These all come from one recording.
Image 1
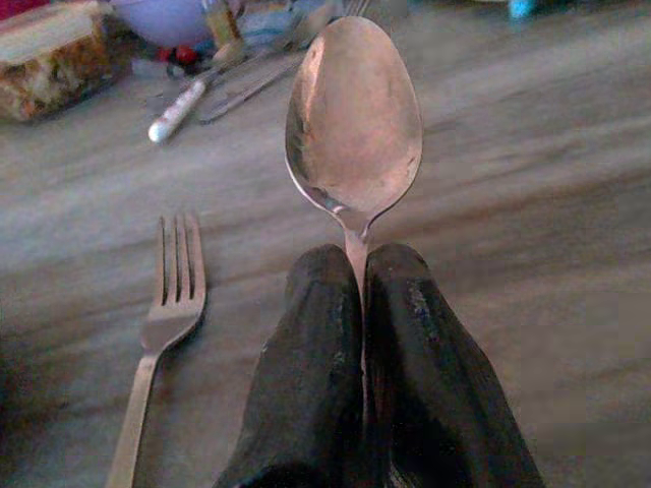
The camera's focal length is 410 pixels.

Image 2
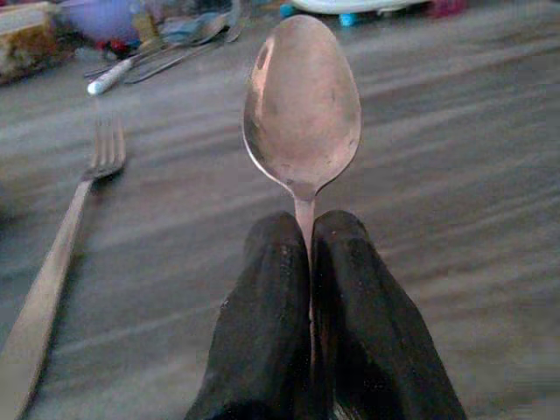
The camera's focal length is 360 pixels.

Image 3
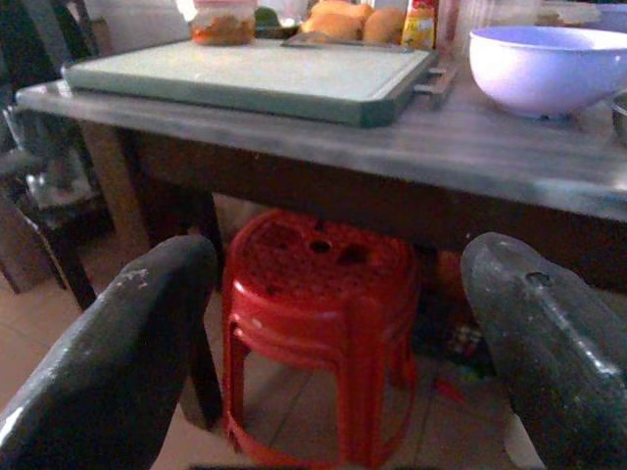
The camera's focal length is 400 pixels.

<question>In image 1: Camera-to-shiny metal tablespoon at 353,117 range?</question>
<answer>120mm.</answer>
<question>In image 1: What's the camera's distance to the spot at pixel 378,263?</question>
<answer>91mm.</answer>
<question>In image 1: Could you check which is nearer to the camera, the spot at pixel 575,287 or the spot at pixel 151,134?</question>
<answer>The spot at pixel 575,287.</answer>
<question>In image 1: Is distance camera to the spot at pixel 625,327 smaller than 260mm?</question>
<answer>Yes.</answer>
